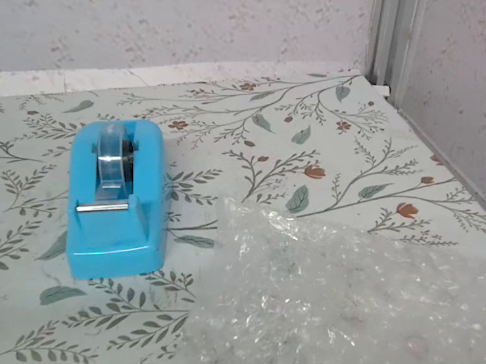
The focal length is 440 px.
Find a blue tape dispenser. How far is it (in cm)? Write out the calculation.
Position in the image: (118, 211)
Opposite edges: (116, 121), (116, 276)
Span in pixels = 276 - 121 = 155 px
Physical span: about 8.9 cm
Distance = focal length * physical span / span in pixels = 440 * 8.9 / 155 = 25.3 cm
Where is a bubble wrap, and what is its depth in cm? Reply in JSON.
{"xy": [372, 362], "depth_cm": 22.0}
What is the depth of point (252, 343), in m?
0.224
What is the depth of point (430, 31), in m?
0.442
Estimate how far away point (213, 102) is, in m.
0.409
